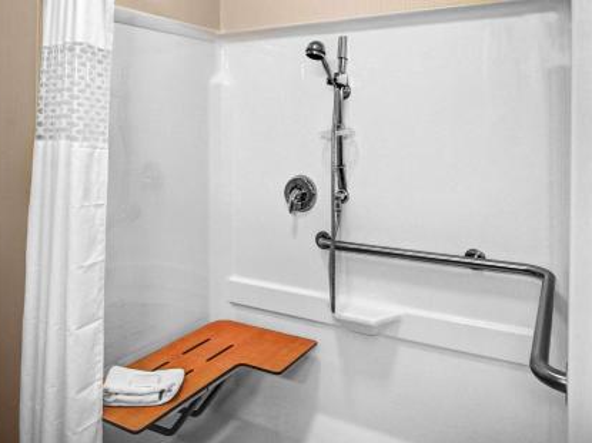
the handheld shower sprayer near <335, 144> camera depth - 2.03m
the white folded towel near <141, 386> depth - 1.80m
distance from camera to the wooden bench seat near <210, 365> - 2.04m
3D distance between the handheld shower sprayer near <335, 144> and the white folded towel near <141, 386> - 1.06m
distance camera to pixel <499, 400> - 1.89m
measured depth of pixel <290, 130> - 2.25m
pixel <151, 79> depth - 2.10m
